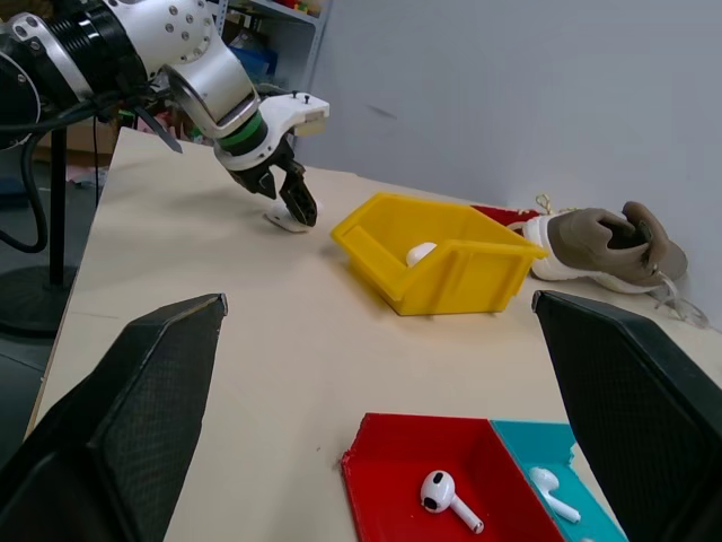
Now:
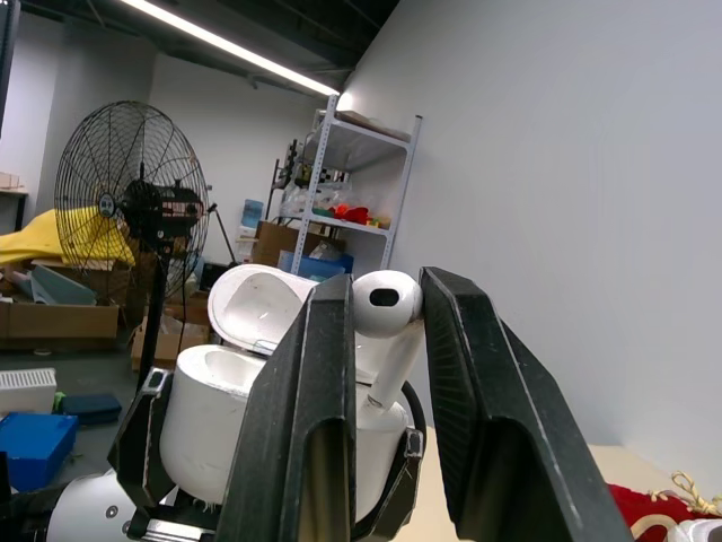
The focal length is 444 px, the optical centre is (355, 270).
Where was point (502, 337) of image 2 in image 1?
on the gripper
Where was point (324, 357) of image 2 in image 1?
on the gripper
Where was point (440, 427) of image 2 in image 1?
on the gripper
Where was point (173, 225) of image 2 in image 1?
out of view
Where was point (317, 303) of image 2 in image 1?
on the gripper
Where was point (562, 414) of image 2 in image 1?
on the gripper
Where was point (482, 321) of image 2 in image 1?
on the gripper
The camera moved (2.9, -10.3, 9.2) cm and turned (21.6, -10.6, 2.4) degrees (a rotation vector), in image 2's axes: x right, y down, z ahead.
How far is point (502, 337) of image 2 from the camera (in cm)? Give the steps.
Match in image 1: it moves with the camera, so can't triangulate
Depth by eye ≈ 6.9 cm
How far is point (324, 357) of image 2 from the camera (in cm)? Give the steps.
Match in image 1: it moves with the camera, so can't triangulate
Depth by eye ≈ 6.7 cm
